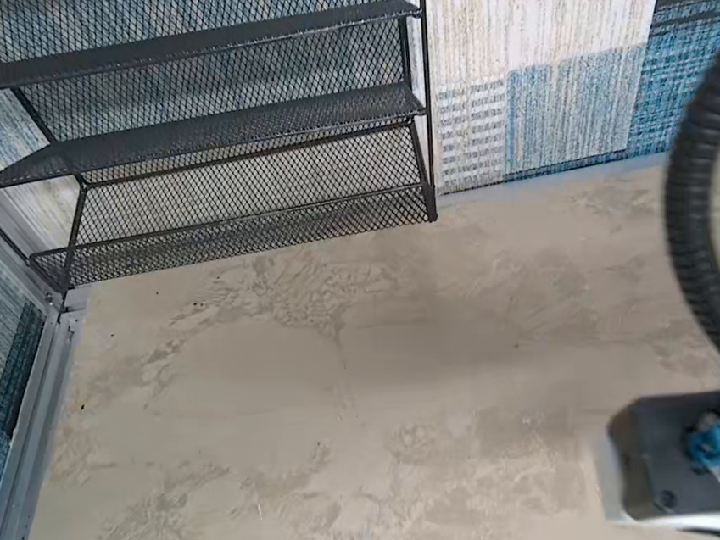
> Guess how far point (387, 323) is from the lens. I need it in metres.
0.510 m
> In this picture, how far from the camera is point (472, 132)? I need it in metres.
0.577 m
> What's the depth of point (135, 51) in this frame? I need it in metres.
0.411 m
